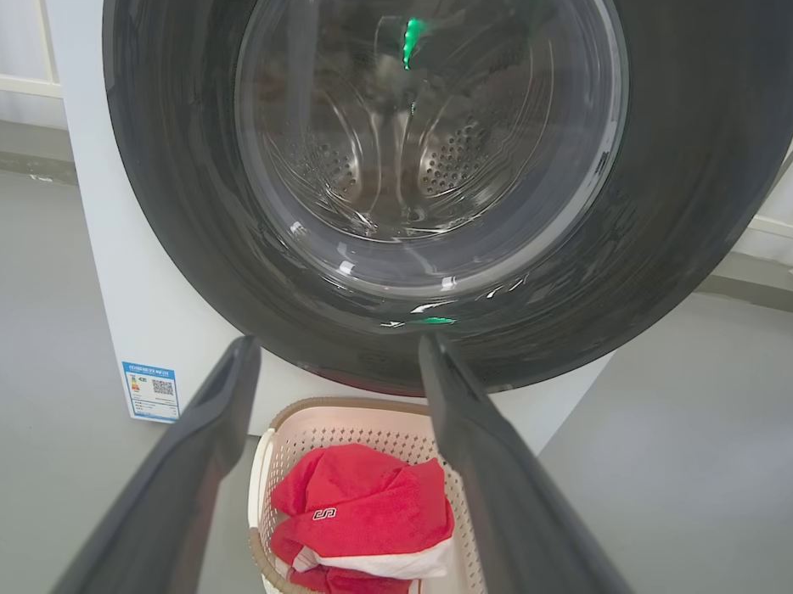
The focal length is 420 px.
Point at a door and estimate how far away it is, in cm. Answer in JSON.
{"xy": [177, 196], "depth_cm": 35.5}
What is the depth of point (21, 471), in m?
0.52
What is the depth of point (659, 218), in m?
0.31
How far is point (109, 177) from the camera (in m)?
0.39
